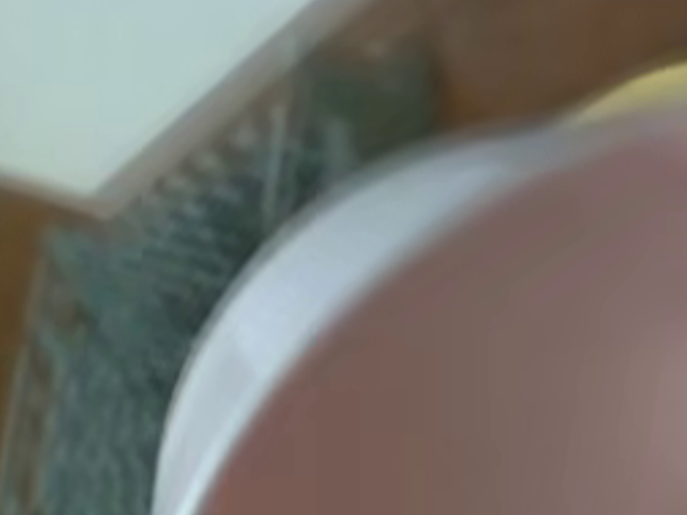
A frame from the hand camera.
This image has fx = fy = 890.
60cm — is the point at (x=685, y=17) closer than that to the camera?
yep

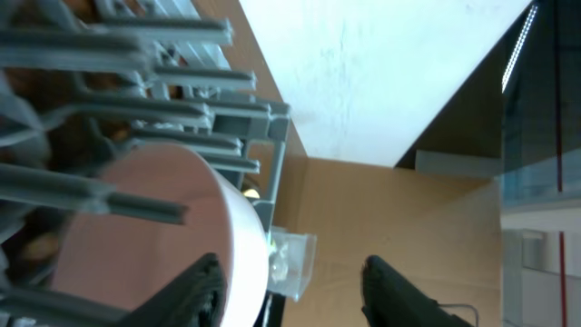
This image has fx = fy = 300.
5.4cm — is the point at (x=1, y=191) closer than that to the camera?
nope

